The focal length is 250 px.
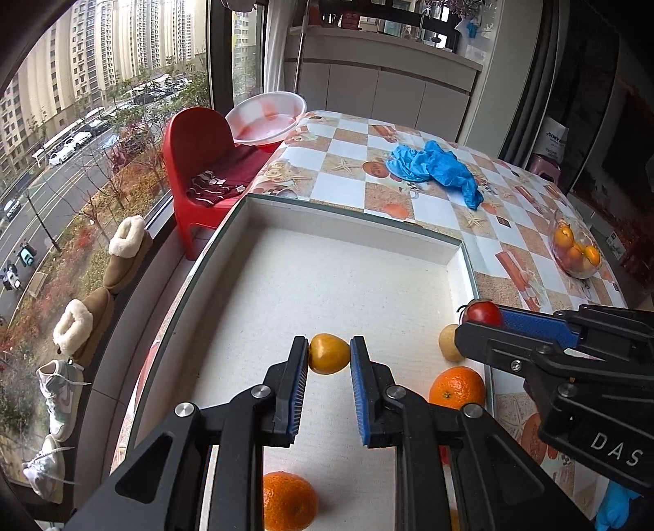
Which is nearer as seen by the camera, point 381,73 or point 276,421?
point 276,421

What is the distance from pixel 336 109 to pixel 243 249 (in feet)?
4.906

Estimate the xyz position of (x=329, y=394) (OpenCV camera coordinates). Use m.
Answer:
(0.000, 0.073, 0.149)

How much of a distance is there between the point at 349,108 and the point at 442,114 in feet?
1.902

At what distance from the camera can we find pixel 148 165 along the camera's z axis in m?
1.666

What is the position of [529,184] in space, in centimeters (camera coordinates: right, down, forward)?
(49.4, -23.5, 44.5)

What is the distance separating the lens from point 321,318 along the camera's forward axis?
18.3cm

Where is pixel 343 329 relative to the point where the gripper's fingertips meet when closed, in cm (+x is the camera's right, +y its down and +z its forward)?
(1.0, 0.1, 5.0)

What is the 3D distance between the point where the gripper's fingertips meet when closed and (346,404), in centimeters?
4.8

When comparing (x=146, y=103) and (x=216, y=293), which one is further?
(x=146, y=103)

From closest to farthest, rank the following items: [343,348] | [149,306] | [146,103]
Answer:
1. [343,348]
2. [149,306]
3. [146,103]

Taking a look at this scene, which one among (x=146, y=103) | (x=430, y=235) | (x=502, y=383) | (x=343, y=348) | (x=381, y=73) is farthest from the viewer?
(x=146, y=103)

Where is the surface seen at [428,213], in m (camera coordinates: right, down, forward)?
(0.123, -0.082, 0.290)

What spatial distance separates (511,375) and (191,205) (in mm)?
825

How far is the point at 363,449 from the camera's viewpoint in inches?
5.07

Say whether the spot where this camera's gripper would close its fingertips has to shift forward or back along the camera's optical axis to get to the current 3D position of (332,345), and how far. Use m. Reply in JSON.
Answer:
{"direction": "back", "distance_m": 0.019}

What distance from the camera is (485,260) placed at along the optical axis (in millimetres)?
251

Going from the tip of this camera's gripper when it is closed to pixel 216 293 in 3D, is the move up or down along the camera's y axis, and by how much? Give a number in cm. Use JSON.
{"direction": "up", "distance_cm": 2.4}

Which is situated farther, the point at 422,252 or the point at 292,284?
the point at 422,252

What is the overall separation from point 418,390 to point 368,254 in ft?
0.417

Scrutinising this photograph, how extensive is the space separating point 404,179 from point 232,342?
1.011ft

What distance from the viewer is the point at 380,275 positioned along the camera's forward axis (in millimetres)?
216

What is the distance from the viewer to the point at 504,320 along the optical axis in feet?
0.352

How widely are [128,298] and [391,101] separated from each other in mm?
1611

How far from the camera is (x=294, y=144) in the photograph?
0.359 metres

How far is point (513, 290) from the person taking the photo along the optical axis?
227 mm

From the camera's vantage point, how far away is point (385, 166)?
1.154 ft
